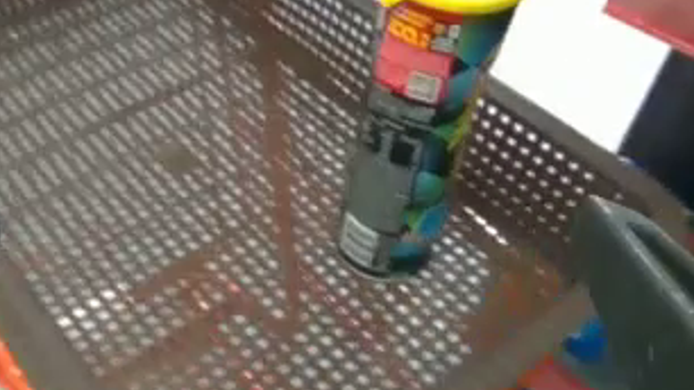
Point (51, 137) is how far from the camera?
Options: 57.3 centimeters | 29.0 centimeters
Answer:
57.3 centimeters
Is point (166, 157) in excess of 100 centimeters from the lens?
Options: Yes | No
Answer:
No
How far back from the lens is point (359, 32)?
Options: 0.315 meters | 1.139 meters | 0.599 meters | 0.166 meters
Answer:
0.599 meters
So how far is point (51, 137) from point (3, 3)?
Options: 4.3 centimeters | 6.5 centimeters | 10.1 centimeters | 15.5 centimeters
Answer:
15.5 centimeters
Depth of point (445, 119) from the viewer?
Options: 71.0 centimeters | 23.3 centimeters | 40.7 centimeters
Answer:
40.7 centimeters
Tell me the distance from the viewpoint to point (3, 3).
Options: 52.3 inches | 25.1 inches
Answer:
25.1 inches
